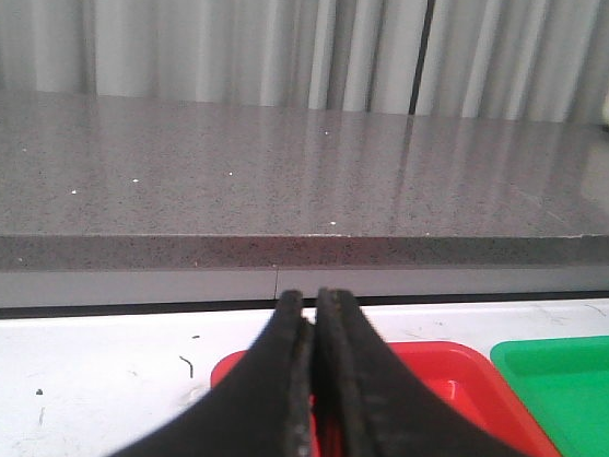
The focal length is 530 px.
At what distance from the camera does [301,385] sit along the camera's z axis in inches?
3.40

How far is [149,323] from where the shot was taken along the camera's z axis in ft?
1.914

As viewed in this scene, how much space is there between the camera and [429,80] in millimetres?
1231

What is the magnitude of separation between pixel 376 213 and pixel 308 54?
61.1 cm

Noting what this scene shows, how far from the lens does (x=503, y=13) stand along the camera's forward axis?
1206mm

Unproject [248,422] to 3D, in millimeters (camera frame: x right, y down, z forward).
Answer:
(-7, 25, 70)

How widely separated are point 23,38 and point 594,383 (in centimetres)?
111.0

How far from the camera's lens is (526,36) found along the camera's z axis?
1.226 m

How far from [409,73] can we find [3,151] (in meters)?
0.833

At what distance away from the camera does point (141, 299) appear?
0.599 meters

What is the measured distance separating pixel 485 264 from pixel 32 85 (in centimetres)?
94.4

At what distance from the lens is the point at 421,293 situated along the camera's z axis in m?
0.663

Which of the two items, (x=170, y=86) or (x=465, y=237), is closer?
(x=465, y=237)

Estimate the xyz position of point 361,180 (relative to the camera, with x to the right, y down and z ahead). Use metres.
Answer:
(0.083, -0.070, 0.779)

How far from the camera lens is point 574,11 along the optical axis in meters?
1.236

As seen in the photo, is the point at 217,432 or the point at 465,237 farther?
the point at 465,237

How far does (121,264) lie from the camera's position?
569mm

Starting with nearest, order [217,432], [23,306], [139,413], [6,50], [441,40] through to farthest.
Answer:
[217,432], [139,413], [23,306], [6,50], [441,40]

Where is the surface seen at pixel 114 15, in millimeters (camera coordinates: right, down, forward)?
(-365, -409, 1032)

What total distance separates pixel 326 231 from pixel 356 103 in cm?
68.1

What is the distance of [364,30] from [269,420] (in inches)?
46.06

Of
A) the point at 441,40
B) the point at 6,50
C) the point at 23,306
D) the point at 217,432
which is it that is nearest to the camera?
the point at 217,432
